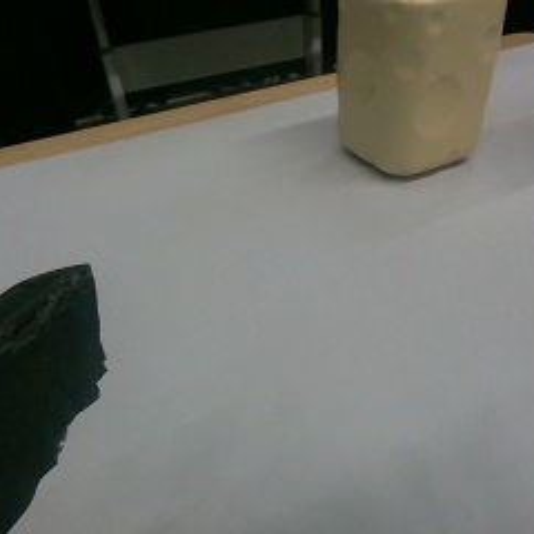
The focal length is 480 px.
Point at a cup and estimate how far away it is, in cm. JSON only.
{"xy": [414, 78], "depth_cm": 28.4}
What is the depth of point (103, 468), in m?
0.18
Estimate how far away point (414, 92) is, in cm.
28.8
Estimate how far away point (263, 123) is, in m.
0.42
